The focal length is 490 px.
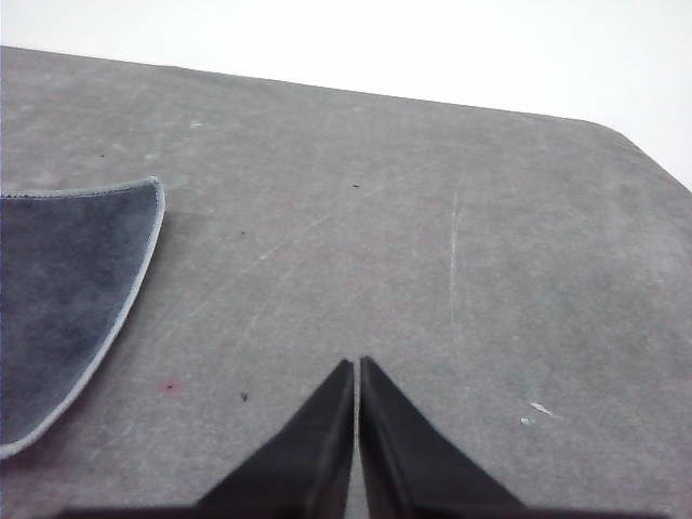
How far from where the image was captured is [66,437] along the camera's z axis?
213 mm

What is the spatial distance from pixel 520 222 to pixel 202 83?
1.417ft

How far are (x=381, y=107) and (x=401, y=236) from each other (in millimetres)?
314

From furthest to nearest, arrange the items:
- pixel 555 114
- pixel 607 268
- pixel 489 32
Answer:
pixel 555 114, pixel 489 32, pixel 607 268

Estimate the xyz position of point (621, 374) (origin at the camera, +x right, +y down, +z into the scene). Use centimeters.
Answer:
(15.7, 6.9, 29.1)

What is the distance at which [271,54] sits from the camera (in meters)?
0.654

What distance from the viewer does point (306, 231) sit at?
0.372 metres

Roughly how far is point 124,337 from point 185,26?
1.682 feet

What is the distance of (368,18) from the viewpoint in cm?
63.0

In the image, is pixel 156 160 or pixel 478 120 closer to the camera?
pixel 156 160

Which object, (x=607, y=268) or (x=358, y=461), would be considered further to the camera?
(x=607, y=268)

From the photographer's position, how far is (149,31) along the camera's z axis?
63.8 centimetres

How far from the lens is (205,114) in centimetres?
54.0

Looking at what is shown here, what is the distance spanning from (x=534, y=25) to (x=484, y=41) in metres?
0.064

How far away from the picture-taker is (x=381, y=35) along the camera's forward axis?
0.641 m

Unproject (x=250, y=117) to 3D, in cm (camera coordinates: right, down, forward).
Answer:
(-11.8, -15.8, 55.1)

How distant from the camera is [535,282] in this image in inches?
14.06

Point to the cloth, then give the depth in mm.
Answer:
(66,292), 286 mm
